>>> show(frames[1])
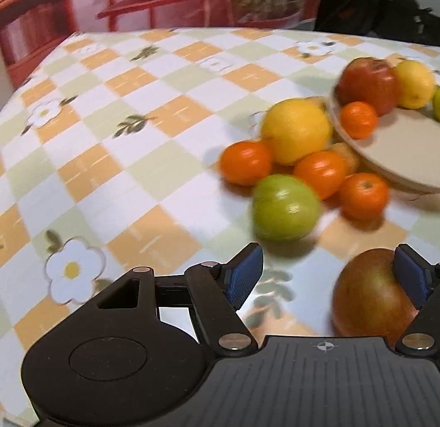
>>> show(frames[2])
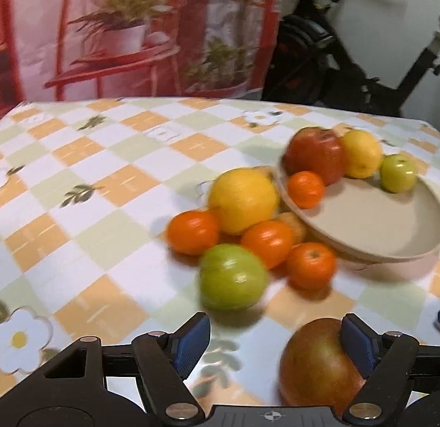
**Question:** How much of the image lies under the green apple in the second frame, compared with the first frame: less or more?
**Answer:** Less

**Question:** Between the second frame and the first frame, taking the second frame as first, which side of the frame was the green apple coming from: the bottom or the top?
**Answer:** The bottom

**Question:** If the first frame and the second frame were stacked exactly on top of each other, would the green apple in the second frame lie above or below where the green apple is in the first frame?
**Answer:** Below

